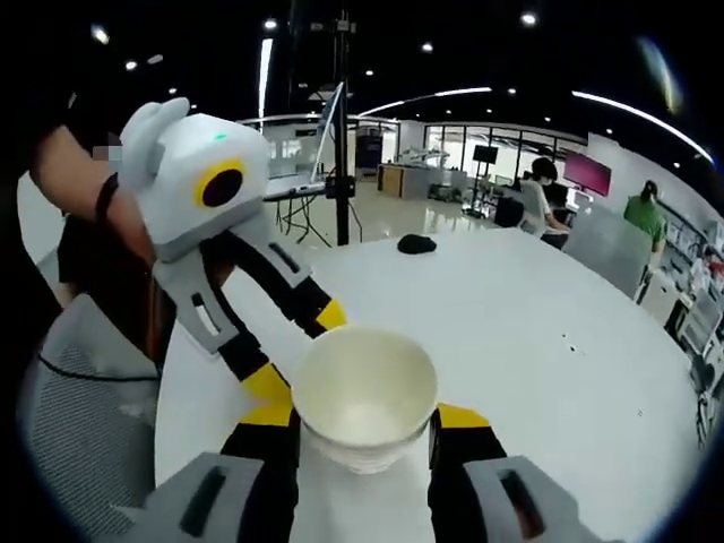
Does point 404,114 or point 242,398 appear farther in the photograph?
point 404,114

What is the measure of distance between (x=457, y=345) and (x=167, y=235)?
0.333 m

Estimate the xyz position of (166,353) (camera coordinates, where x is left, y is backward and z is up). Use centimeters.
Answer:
(30.1, -26.4, -9.7)

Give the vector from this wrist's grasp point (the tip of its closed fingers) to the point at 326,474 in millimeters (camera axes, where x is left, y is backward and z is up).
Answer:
(45, -37, -110)

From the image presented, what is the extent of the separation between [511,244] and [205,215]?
2.652 ft

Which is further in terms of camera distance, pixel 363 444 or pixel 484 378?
pixel 484 378

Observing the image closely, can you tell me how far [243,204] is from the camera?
0.383ft

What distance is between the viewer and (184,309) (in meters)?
0.108

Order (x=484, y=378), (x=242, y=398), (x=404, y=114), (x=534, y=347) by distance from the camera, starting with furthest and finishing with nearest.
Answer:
(x=404, y=114) → (x=534, y=347) → (x=484, y=378) → (x=242, y=398)

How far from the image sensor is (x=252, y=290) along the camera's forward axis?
16.34 inches

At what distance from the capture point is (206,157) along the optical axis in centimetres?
7.7

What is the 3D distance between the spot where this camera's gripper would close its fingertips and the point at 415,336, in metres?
0.205

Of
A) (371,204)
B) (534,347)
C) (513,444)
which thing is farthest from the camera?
(371,204)

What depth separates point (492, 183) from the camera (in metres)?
3.592

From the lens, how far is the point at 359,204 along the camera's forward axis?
13.170ft

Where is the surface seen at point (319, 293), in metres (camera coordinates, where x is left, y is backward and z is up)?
(0.030, -0.162, -0.002)

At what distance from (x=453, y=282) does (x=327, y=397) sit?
1.312 ft

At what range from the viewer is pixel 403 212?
363.3cm

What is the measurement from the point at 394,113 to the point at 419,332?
21.457ft

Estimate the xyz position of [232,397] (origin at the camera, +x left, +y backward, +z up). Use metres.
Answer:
(0.151, -0.225, -0.124)

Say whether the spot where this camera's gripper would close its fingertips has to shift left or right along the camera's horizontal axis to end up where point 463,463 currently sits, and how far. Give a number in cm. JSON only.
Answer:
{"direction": "right", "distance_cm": 2.1}

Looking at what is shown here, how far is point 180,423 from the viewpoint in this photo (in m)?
0.179

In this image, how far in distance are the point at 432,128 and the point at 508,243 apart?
6.029 m

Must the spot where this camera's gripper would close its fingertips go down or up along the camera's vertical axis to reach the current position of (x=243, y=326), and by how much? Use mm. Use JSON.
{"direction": "up", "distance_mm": 34}

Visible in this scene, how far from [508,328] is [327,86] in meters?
5.318

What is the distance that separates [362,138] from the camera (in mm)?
5169
